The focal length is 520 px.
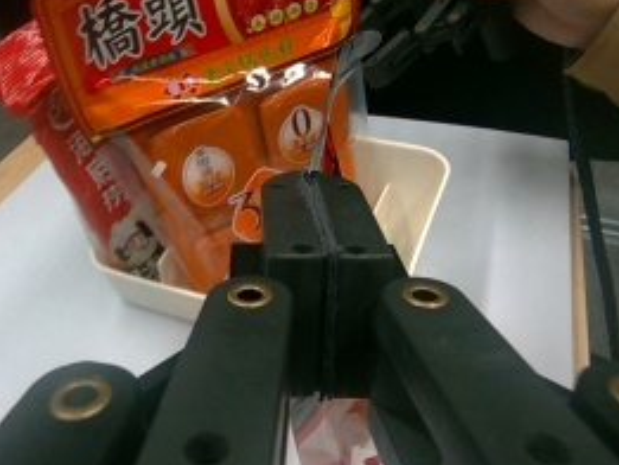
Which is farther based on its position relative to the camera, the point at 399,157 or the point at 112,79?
the point at 399,157

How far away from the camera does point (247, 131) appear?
31.1 cm

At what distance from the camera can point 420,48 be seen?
0.363 m

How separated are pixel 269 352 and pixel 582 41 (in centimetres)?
41.1

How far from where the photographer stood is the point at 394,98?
0.578 metres

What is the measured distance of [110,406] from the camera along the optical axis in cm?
5.8

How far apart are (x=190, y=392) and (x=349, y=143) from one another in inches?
12.27

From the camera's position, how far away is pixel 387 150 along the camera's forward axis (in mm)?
374

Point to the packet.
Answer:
(328, 459)

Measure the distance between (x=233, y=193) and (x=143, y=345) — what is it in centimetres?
13.6

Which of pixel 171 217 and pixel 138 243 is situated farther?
pixel 138 243

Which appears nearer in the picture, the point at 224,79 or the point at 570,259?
the point at 224,79

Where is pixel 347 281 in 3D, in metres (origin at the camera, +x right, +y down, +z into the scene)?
(0.006, 0.008, 0.088)

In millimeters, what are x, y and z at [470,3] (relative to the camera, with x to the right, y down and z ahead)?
(106, -152, 350)

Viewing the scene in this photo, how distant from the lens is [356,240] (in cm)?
9.3

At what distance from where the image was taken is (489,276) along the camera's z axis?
401 mm

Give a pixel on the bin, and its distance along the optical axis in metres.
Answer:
[406,169], 0.376 metres

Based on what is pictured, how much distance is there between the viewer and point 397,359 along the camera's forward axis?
0.075m

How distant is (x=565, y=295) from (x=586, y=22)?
0.193 meters
